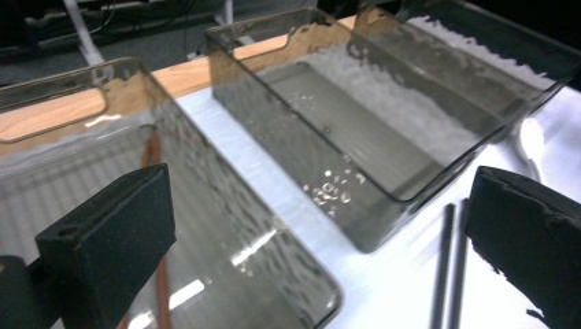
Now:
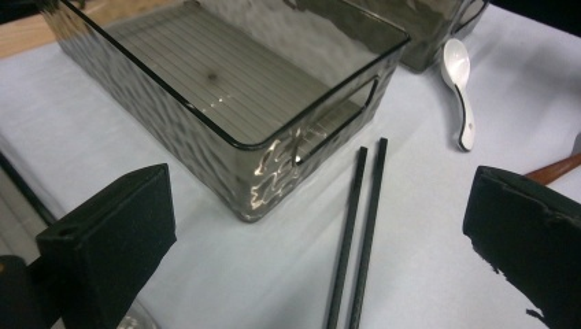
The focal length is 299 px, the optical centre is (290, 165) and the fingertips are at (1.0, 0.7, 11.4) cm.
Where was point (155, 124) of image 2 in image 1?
[297, 165]
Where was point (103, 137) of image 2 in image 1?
[250, 170]
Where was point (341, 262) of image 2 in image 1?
[440, 289]
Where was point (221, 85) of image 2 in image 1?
[333, 136]
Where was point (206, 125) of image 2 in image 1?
[365, 177]
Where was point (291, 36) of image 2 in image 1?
[391, 104]
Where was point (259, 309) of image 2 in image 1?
[379, 319]
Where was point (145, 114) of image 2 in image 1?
[290, 156]
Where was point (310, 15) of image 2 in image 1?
[414, 92]
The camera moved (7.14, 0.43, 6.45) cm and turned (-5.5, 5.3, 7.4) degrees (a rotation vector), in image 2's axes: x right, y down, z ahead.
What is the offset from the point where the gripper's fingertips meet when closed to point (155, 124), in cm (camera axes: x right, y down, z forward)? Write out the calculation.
Same point in image 1: (297, 165)
Lens distortion: small
Without the rotation = (297, 165) rotated by (5.5, -5.3, -7.4) degrees = (267, 137)
Disparity in x = 267 − 155 = 112 px
Pixels from centre = 267 − 290 = -23 px
Depth = (focal length × move right − pixels from centre × move ahead) ÷ disparity = (299 × 7.14 − (-23) × 6.45) ÷ 112 = (2134.86 − (-148.35)) ÷ 112 = 2283.21 ÷ 112 = 20.4 cm
Right of the camera = (x − centre x) × depth ÷ focal length = (155 − 290) × 20.4 ÷ 299 = -9.2 cm
Down from the camera = (y − centre y) × depth ÷ focal length = (124 − 165) × 20.4 ÷ 299 = -2.8 cm
Offset = (right, down, depth) − fingertips = (-9.2, -2.8, 20.4) − (1.0, 0.7, 11.4) = (-10.2, -3.5, 9.0) cm
Between the fingers? no
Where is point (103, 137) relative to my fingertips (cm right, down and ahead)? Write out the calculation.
Same point in image 1: (250, 170)
Lens distortion: small
Without the rotation = (250, 170) rotated by (5.5, -5.3, -7.4) degrees = (220, 148)
Disparity in x = 220 − 103 = 117 px
Pixels from centre = 220 − 290 = -70 px
Depth = (focal length × move right − pixels from centre × move ahead) ÷ disparity = (299 × 7.14 − (-70) × 6.45) ÷ 117 = (2134.86 − (-451.5)) ÷ 117 = 2586.36 ÷ 117 = 22.1 cm
Right of the camera ≈ -14.0 cm
Down from the camera ≈ -2.0 cm
Offset = (right, down, depth) − fingertips = (-14.0, -2.0, 22.1) − (1.0, 0.7, 11.4) = (-15.0, -2.7, 10.7) cm
Between the fingers? no
